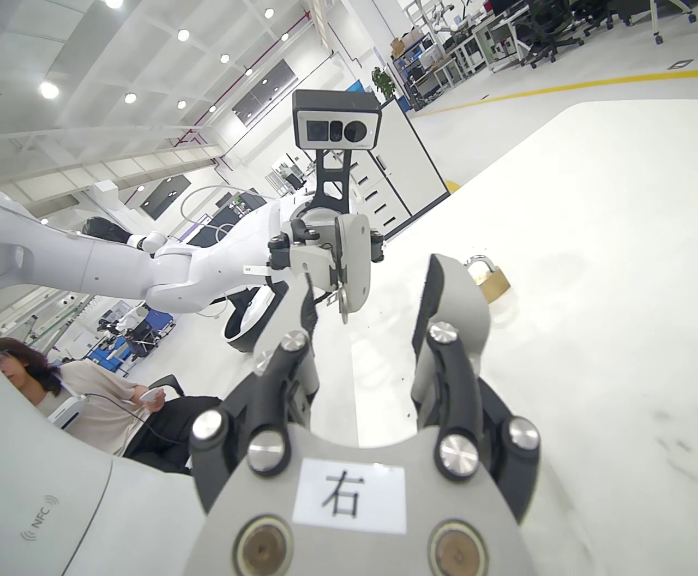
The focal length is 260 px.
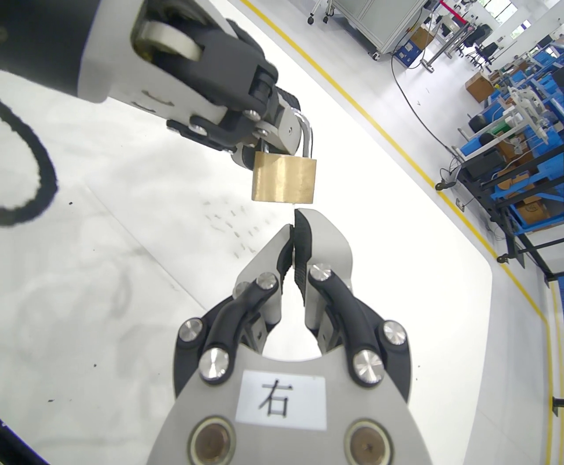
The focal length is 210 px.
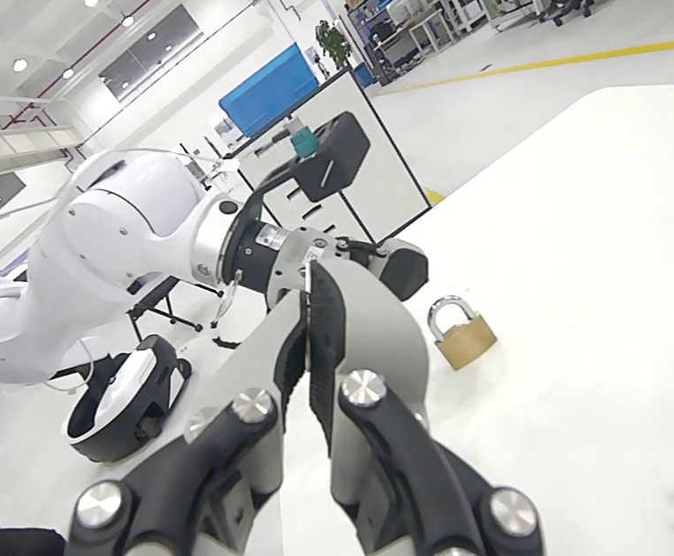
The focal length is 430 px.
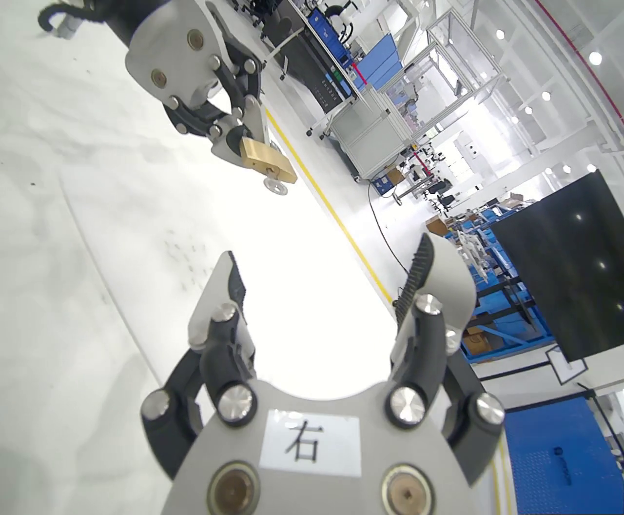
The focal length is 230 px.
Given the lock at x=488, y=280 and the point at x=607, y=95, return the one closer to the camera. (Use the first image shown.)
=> The lock at x=488, y=280 is nearer.
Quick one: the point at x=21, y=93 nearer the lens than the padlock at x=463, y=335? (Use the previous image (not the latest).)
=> No
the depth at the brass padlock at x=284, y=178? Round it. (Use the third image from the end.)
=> I'd say 14 cm.
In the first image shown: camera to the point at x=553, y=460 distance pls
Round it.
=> Approximately 18 cm.
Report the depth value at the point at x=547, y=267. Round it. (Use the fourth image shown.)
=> Its depth is about 167 cm.
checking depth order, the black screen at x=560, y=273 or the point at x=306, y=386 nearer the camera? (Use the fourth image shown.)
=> Should be the point at x=306, y=386.
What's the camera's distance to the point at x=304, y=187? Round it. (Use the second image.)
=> Approximately 15 cm.
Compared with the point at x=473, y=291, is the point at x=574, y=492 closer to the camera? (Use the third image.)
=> Yes
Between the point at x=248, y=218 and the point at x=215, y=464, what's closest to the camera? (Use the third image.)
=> The closer one is the point at x=215, y=464.
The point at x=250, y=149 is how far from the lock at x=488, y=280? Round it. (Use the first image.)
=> ~674 cm
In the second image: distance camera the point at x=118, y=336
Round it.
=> I'd say 17 cm.
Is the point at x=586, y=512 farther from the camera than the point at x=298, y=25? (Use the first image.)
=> No
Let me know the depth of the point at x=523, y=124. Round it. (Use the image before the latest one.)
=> Its depth is about 281 cm.
